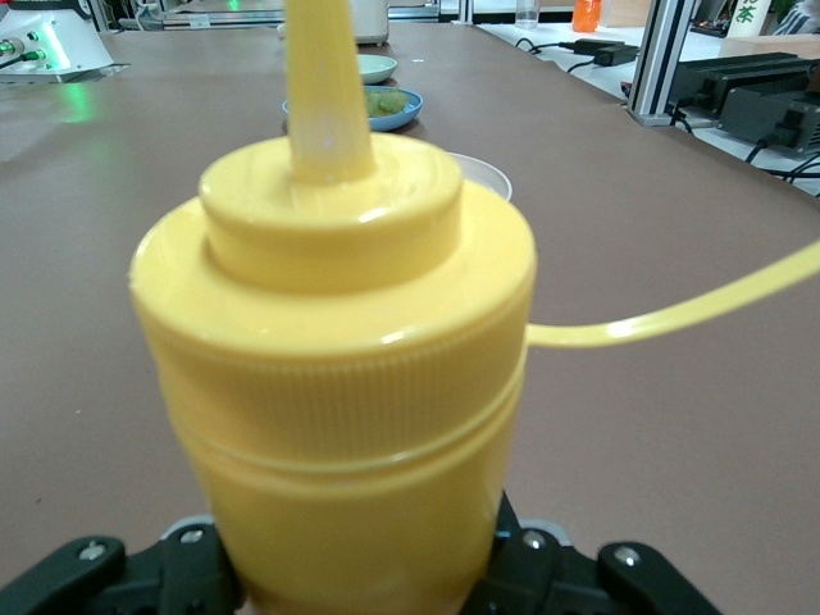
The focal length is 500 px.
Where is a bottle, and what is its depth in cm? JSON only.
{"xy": [328, 301], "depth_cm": 7.0}
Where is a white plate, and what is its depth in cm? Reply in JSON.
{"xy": [479, 172], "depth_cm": 50.4}
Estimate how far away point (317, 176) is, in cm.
7.2
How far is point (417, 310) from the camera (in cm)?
6.9
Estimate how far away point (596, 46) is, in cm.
117.3
